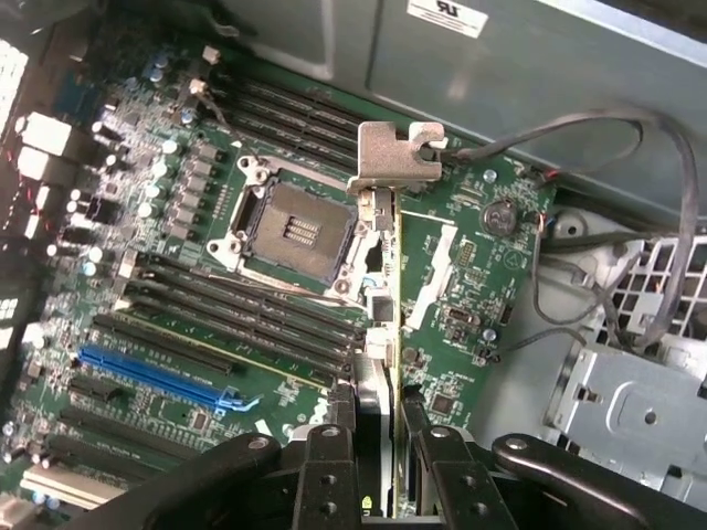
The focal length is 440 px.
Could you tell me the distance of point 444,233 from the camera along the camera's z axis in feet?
0.73

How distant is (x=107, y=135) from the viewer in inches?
10.40

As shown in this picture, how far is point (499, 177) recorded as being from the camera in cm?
27.5

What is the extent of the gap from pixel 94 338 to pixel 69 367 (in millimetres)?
23

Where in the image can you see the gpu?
(378, 320)

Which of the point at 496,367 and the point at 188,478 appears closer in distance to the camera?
the point at 188,478

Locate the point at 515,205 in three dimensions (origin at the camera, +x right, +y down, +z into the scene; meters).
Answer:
(0.101, -0.040, 0.269)

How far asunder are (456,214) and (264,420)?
0.584ft

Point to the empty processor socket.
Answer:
(293, 228)

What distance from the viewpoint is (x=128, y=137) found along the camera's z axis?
0.27 meters

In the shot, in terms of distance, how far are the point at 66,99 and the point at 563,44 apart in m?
0.27

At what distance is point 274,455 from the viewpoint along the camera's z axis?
0.325ft

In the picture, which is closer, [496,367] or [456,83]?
[456,83]

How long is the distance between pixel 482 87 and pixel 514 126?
38 mm

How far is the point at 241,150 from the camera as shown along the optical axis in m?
0.27

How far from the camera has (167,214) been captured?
269mm

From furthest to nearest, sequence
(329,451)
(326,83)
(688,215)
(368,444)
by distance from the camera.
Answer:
(326,83) > (688,215) > (368,444) > (329,451)

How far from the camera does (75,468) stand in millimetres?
270

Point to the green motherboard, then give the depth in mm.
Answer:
(167, 221), 270 mm

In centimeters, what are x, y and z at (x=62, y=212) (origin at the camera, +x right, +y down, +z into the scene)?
(-17.7, -3.5, 26.3)
